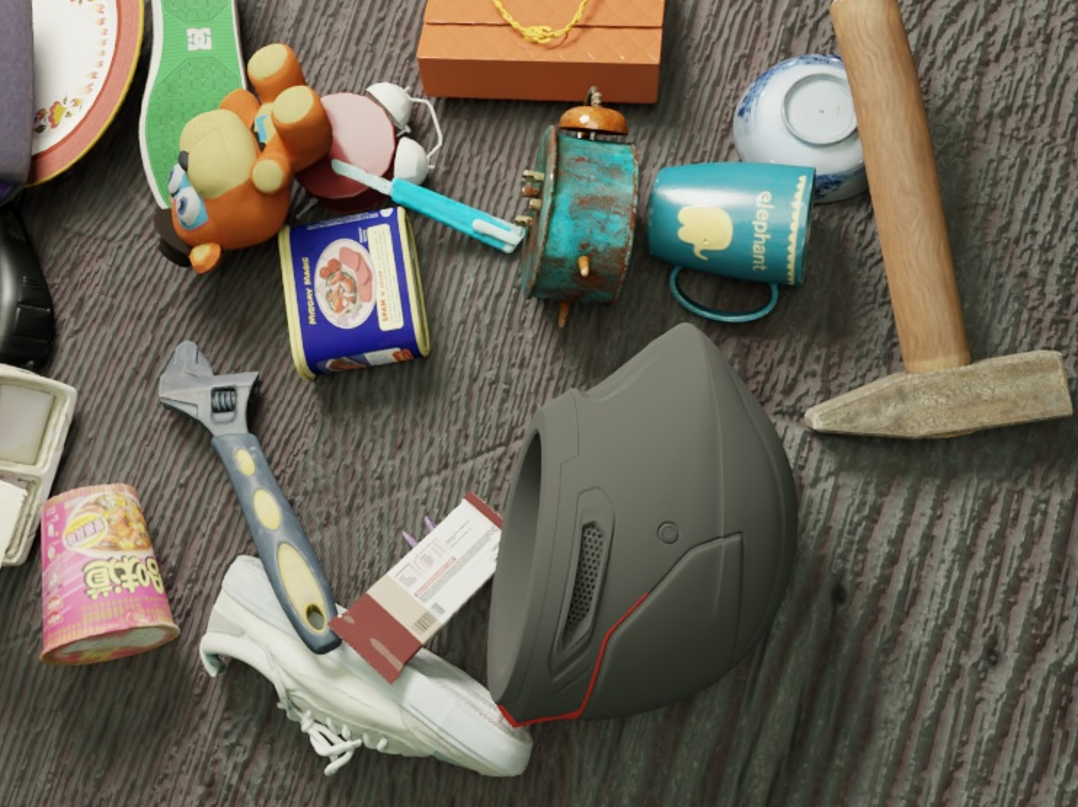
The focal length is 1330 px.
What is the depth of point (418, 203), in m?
0.964
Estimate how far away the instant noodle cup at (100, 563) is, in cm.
95.0
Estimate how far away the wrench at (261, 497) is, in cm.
93.3
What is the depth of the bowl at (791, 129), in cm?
93.6
